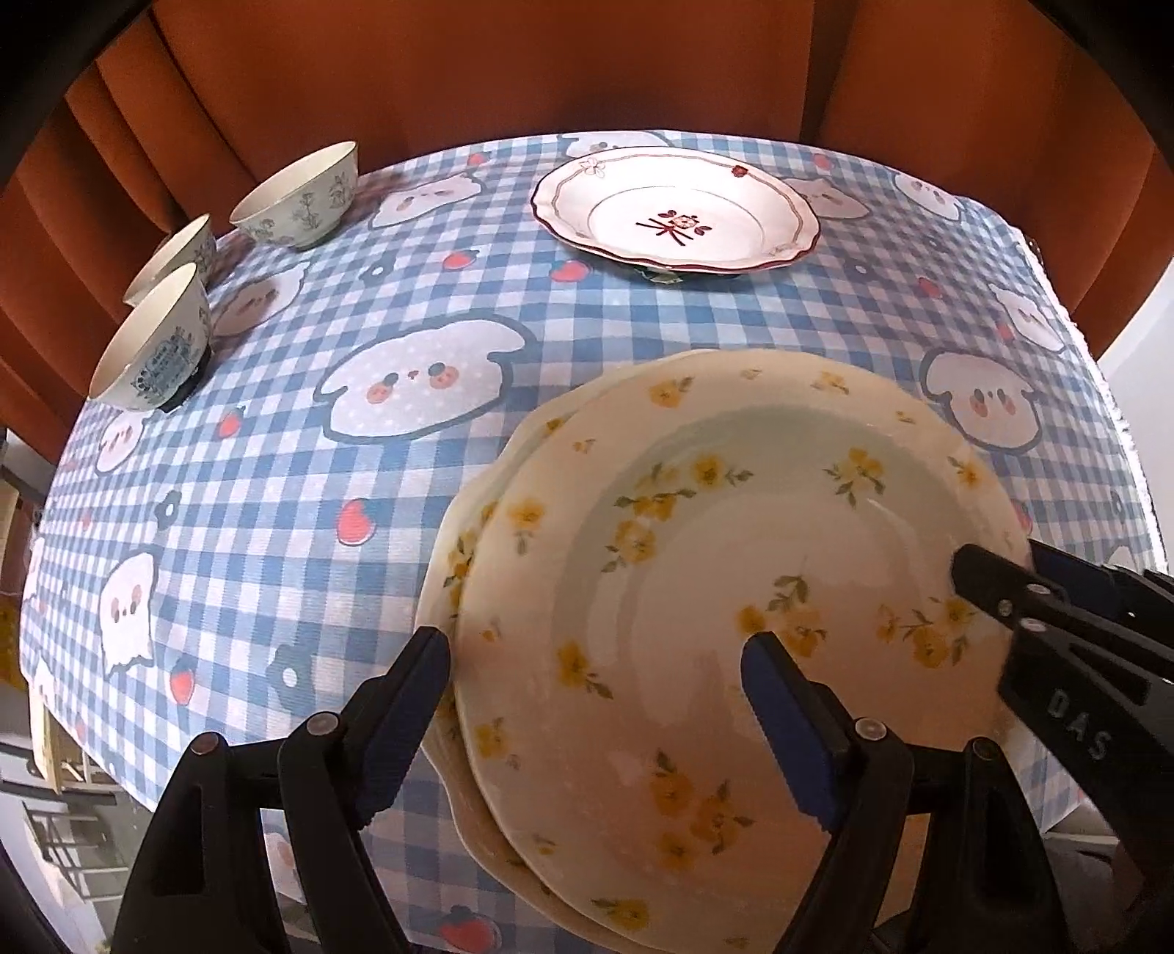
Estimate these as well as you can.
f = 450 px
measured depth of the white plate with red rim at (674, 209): 259 millimeters.
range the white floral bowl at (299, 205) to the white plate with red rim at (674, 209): 287 millimeters.
